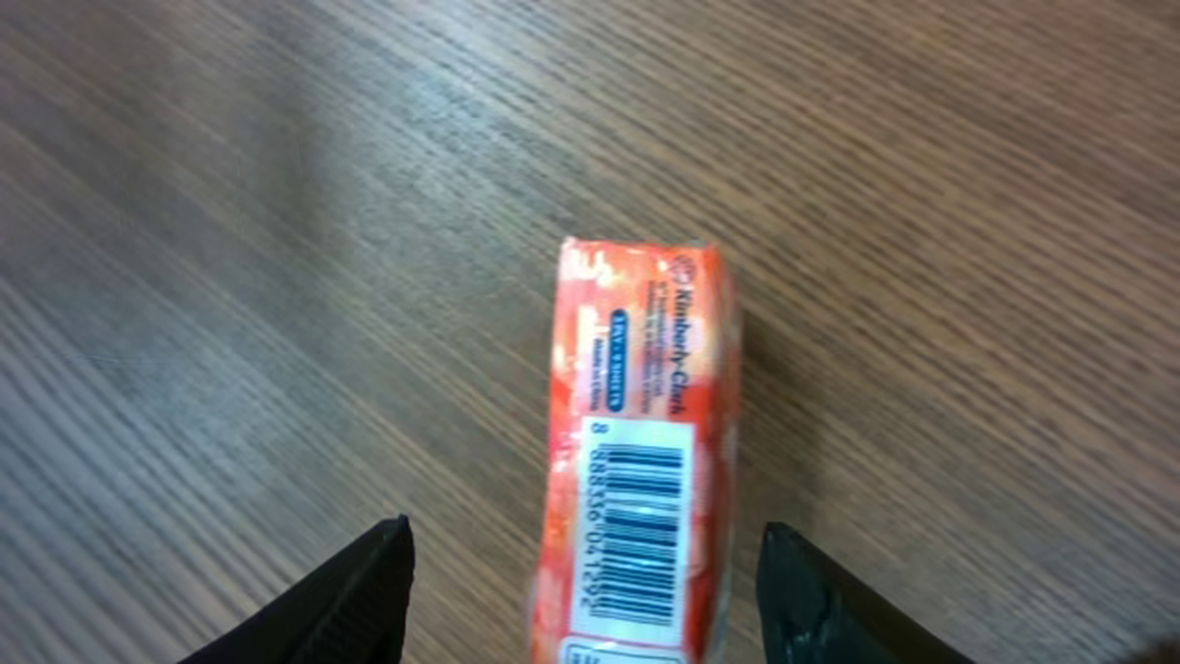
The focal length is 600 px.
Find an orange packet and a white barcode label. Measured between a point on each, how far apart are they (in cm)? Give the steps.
Orange packet: pixel (633, 574), depth ≈ 8.4 cm
White barcode label: pixel (637, 450), depth ≈ 8.4 cm
Offset across the image ≈ 1.7 cm
Depth offset = 8.4 - 8.4 = 0.0 cm
Straight-line distance = sqrt(offset across the image^2 + depth offset^2) = sqrt(1.7^2 + 0.0^2) = 1.7 cm
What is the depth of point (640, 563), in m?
0.084
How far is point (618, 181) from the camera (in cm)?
14.3
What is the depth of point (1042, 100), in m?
0.125
